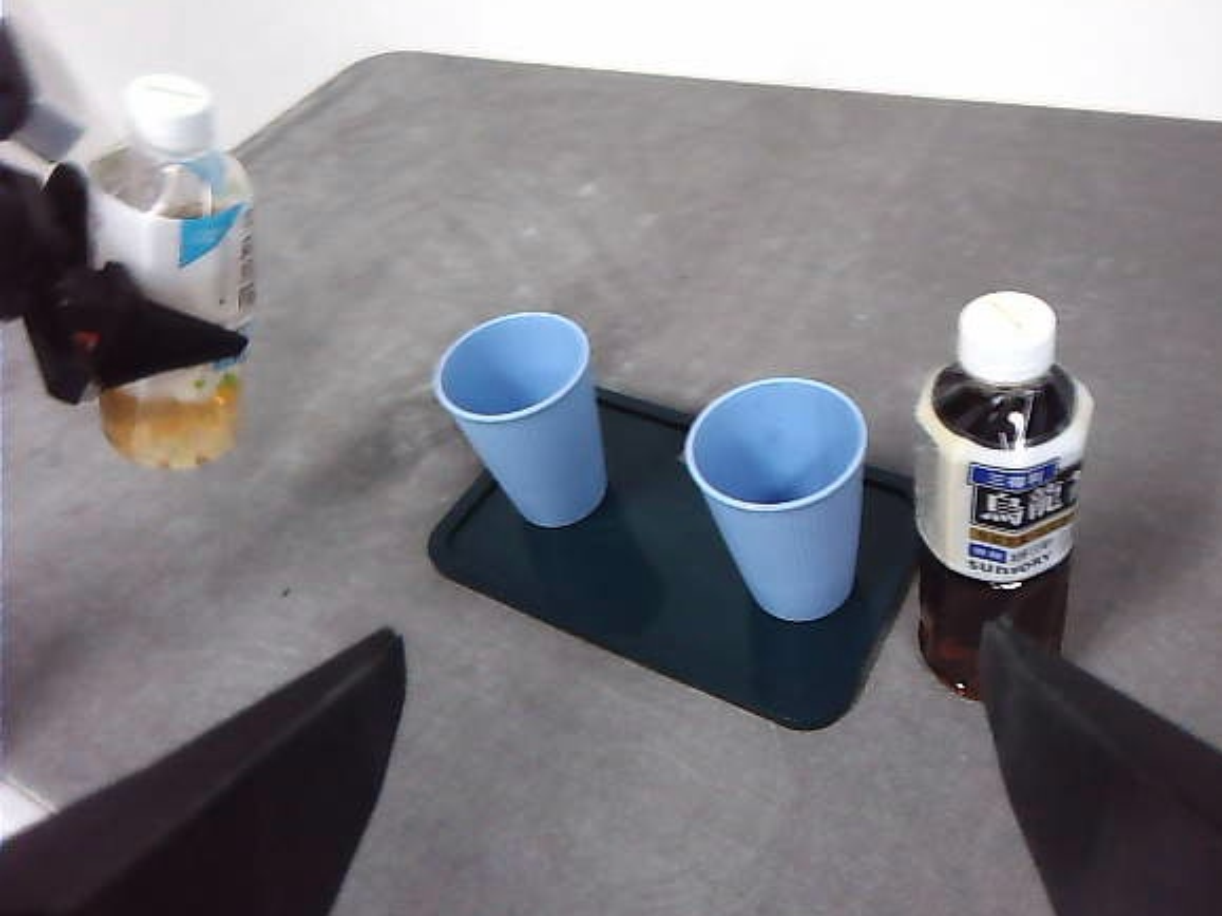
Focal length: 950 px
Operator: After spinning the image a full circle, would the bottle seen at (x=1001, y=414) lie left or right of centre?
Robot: Right.
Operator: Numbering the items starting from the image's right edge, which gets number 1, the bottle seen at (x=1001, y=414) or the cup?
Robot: The bottle.
